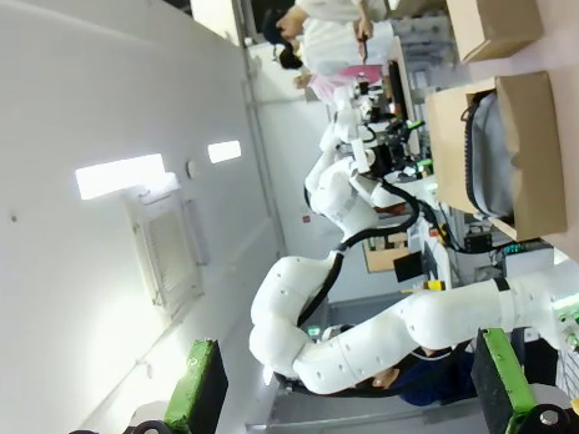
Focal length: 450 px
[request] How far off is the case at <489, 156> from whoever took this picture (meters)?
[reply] 0.69
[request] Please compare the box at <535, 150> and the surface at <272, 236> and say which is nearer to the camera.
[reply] box at <535, 150>
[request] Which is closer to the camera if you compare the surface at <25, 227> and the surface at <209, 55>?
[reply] surface at <25, 227>
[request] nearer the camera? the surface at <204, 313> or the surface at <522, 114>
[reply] surface at <522, 114>
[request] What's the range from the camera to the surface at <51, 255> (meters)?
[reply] 1.93
